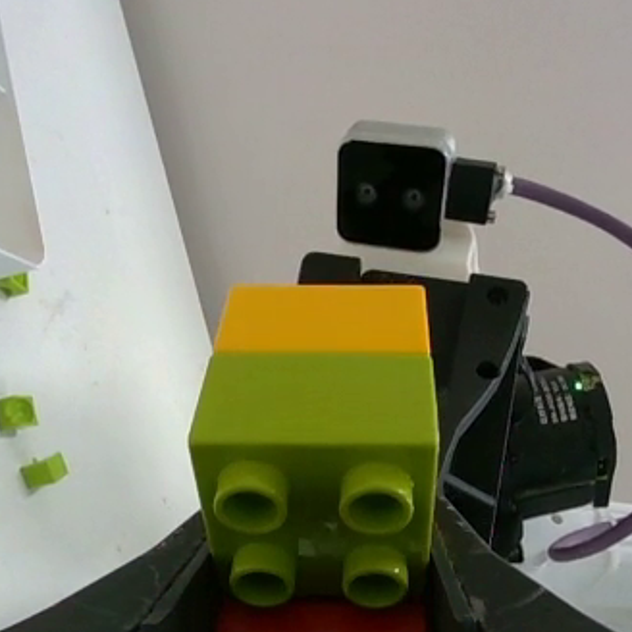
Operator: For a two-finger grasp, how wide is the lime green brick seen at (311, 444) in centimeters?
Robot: 3.3 cm.
